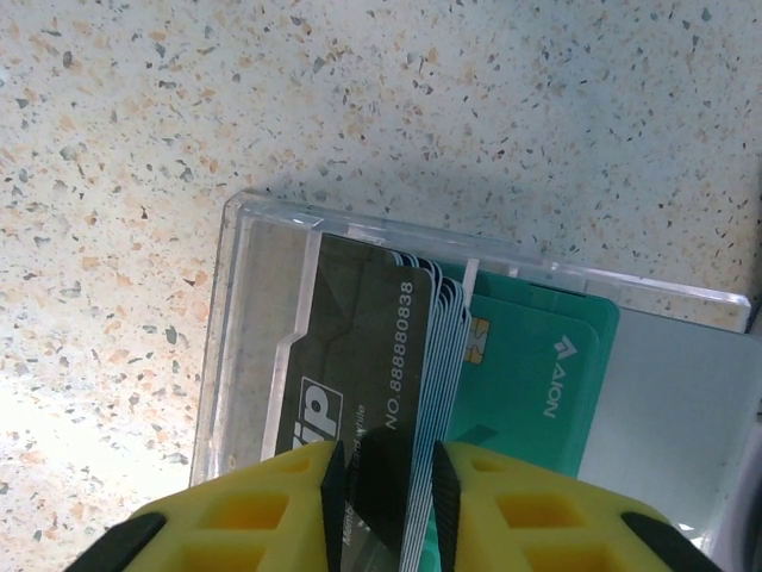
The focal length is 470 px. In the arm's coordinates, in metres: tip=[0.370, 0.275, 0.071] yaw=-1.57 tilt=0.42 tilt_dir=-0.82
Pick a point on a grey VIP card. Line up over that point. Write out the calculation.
Grey VIP card: at (355, 368)
Going straight down, the gripper lands at: (389, 464)
Gap right in the image: about -0.006 m
Gap up in the image: about 0.021 m
Image right, in the arm's axes = (cos(yaw), sin(yaw)) = (cos(-1.57), sin(-1.57)) = (0.001, -1.000)
Image up, in the arm's axes = (-sin(yaw), cos(yaw)) = (1.000, 0.001)
Move = gap right * image right + gap up * image up = -0.006 * (0.001, -1.000) + 0.021 * (1.000, 0.001) = (0.021, 0.006) m
New position = tip + move = (0.370, 0.275) + (0.021, 0.006) = (0.391, 0.281) m
Length of the move = sqrt(0.021^2 + 0.006^2) = 0.022 m
Lined up before moving (within 0.02 m)? 0.022 >= 0.02, so no
